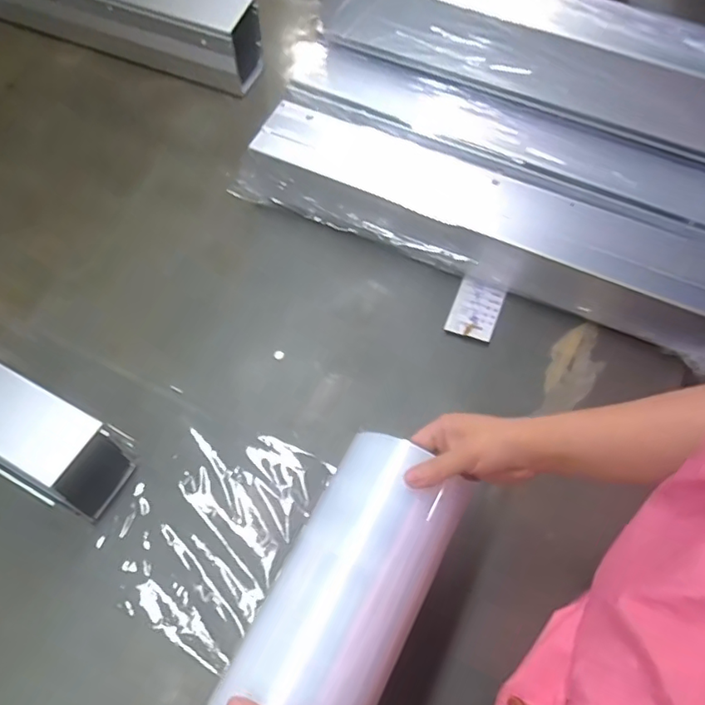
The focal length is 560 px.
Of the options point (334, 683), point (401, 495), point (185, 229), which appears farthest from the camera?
point (185, 229)

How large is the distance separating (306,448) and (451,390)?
176mm

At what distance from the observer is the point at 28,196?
75.7cm

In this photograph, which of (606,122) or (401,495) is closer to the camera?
(401,495)

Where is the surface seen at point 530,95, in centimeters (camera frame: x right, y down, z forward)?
(20.3, -29.0, 68.0)

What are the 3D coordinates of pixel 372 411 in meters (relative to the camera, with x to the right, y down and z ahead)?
(0.023, 0.070, 0.632)

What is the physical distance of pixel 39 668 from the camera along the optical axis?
0.495 m

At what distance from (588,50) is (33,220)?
26.64 inches

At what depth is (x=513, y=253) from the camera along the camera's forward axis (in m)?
0.637

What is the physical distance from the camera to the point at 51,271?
2.312ft

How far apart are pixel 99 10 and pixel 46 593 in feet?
2.507

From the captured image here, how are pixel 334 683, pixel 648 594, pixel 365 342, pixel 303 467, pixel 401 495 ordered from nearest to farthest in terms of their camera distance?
1. pixel 648 594
2. pixel 334 683
3. pixel 401 495
4. pixel 303 467
5. pixel 365 342

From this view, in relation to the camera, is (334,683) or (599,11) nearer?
(334,683)

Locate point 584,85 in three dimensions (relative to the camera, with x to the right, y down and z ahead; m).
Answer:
(0.250, -0.284, 0.643)

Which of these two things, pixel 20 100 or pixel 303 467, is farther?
pixel 20 100

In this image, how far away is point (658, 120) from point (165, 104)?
63.7cm

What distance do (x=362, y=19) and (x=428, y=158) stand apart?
0.182 metres

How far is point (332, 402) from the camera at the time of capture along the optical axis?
635 mm

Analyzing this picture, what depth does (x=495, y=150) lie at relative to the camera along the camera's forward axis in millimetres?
676

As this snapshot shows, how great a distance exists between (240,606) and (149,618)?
0.089 meters

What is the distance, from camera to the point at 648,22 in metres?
0.614

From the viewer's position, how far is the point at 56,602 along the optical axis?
1.720ft

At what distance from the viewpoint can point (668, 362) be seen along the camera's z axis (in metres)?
0.628
